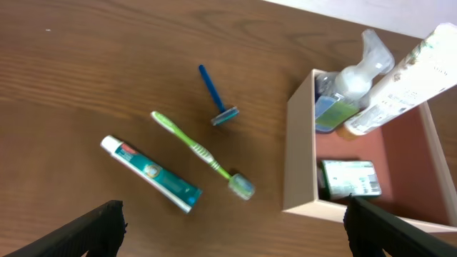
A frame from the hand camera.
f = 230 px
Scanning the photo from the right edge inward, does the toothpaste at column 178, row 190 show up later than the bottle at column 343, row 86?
yes

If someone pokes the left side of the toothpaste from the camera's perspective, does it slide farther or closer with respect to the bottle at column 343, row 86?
closer

